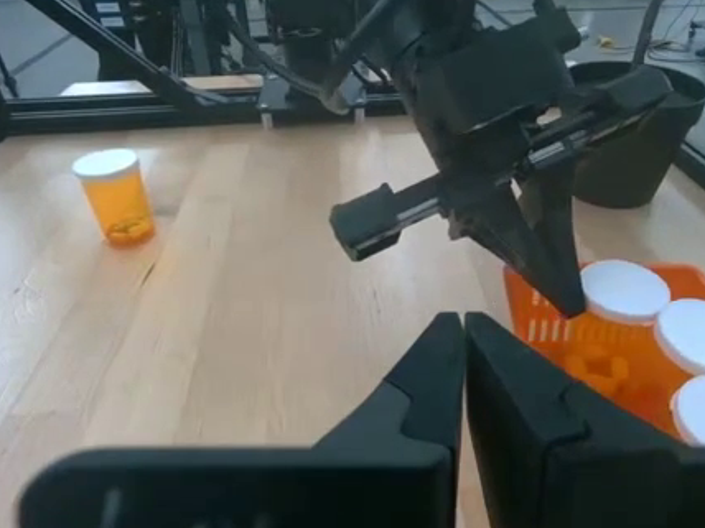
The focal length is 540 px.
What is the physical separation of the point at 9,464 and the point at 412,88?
273 millimetres

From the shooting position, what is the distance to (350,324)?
348mm

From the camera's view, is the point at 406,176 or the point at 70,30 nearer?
the point at 406,176

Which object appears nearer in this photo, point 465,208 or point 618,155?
point 465,208

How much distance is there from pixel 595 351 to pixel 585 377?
0.017m

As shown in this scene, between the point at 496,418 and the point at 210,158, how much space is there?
52.7 cm

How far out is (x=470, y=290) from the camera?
36.6 cm

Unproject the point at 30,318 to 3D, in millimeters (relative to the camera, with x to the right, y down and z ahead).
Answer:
(-209, 35, 376)

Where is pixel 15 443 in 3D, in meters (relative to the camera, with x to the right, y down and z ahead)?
(-0.171, 0.092, 0.296)

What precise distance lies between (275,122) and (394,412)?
0.590 metres

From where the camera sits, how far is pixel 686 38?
3395 mm

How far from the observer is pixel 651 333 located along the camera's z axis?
0.823 feet

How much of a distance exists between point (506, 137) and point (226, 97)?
0.463 metres

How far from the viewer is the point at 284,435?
28.4cm

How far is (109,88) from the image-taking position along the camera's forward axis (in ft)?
2.303

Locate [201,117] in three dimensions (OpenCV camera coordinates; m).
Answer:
(-0.170, -0.168, 0.631)

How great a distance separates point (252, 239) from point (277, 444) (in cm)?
19.6

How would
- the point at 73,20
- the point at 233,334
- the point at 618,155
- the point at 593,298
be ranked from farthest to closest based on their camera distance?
the point at 73,20 > the point at 618,155 > the point at 233,334 > the point at 593,298

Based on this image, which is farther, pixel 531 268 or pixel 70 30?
pixel 70 30

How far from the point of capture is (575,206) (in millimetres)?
445

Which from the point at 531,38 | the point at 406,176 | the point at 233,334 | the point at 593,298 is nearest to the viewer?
the point at 531,38

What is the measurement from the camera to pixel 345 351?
329 mm

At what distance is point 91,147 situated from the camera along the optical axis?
59.7cm
